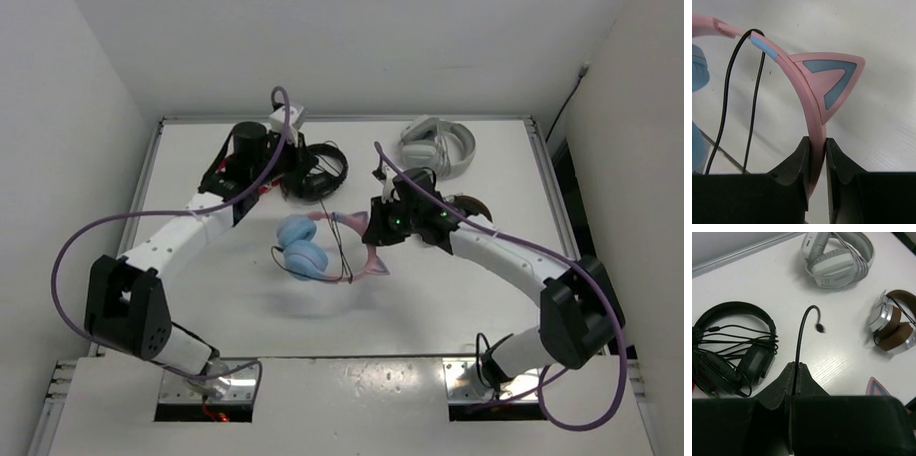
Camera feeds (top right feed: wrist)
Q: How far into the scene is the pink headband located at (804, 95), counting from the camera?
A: roughly 130 mm
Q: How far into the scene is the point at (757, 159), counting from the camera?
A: roughly 366 mm
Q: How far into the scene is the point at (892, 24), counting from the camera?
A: roughly 219 mm
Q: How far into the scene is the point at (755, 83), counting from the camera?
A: roughly 343 mm
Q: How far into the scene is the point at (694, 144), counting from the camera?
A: roughly 192 mm
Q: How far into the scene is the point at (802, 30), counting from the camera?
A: roughly 282 mm
